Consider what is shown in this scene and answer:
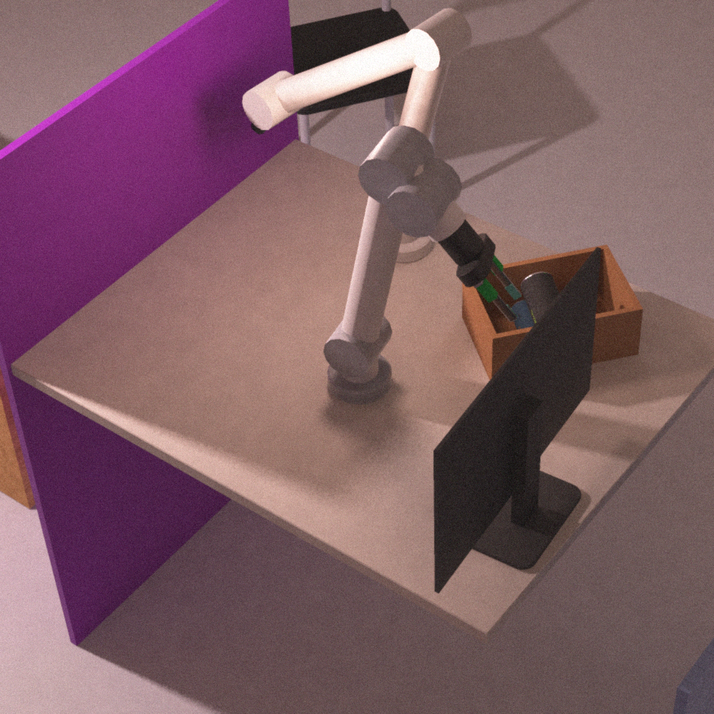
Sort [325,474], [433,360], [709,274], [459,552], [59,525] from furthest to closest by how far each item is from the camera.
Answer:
[709,274]
[59,525]
[433,360]
[325,474]
[459,552]

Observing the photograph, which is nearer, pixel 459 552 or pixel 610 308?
pixel 459 552

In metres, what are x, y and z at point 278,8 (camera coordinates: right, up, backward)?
(-0.167, 0.743, -3.600)

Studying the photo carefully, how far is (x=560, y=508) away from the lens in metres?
3.01

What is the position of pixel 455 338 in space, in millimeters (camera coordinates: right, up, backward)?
(197, 36, -3353)

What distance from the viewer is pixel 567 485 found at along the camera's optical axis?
9.992ft

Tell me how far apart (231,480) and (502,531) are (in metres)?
0.51

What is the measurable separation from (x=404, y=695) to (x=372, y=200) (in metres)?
1.40

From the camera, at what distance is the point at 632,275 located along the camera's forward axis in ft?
15.91

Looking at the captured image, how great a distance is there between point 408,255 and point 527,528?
76.5 centimetres

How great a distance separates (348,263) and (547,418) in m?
0.73

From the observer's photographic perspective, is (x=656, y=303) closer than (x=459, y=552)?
No

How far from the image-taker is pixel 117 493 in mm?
3847

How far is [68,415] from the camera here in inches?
140.73

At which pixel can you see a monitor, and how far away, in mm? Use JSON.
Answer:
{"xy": [512, 438], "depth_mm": 2838}

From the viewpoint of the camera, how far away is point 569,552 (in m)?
4.12

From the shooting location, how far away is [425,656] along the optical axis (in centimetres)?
391.1

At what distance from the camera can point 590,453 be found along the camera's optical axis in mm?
3116
